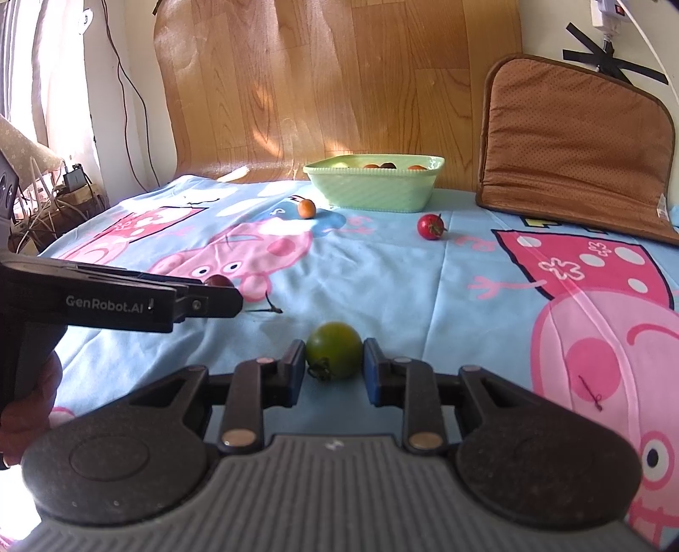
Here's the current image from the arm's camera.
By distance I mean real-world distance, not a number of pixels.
The segment joining pixel [329, 246] and pixel [230, 147] has a length of 19.0 in.
Pixel [329, 246] has a depth from the camera of 11.5 in.
Between pixel [161, 207] and pixel [565, 101], the one that comes first in depth is pixel [565, 101].
Seen from the camera, pixel [178, 207] lies at a depth of 19.5 in.
Pixel [230, 147] lies at roughly 25.2 in from the camera.
Pixel [99, 167] appears at a camera distance of 24.8 in.
The direct distance between pixel [199, 70] and pixel [99, 167] works out to 14.5 in.
